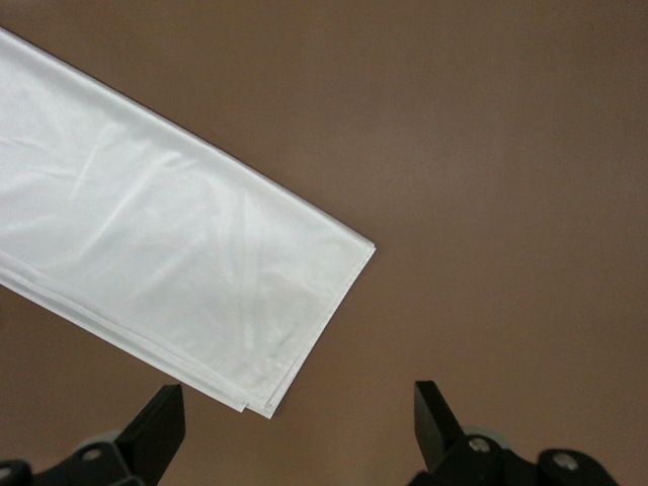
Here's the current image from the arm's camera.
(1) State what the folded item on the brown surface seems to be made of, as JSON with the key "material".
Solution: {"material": "fabric"}
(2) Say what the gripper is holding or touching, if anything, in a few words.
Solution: Nothing; it's open and empty.
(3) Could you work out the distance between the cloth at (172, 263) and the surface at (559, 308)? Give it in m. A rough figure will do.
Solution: 0.63 m
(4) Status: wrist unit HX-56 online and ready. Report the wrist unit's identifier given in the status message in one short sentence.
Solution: The wrist unit's identifier is HX-56.
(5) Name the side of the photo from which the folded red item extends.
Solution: The left, but it's white, not red.
